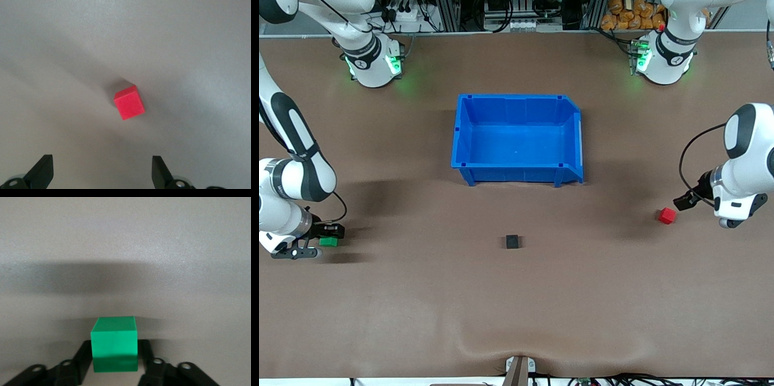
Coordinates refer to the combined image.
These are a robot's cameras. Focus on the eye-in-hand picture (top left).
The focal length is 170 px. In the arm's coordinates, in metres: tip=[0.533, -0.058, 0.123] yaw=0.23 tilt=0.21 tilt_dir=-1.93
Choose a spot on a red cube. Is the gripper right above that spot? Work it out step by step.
Red cube: pixel (129, 103)
Where the gripper would land: (113, 126)
Gap right in the image ≈ 0.025 m
Gap up in the image ≈ 0.045 m
Image right, in the arm's axes = (cos(yaw), sin(yaw)) = (cos(0.23), sin(0.23)) = (0.974, 0.228)
Image up, in the arm's axes = (-sin(yaw), cos(yaw)) = (-0.228, 0.974)
Move = gap right · image right + gap up · image up = 0.025 · (0.974, 0.228) + 0.045 · (-0.228, 0.974) = (0.014, 0.050) m
Goal = tip + move = (0.533, -0.058) + (0.014, 0.050) = (0.547, -0.008) m
Distance to move = √(0.014² + 0.050²) = 0.052 m
Lined up (within 0.02 m)? 0.052 ≥ 0.02, so no
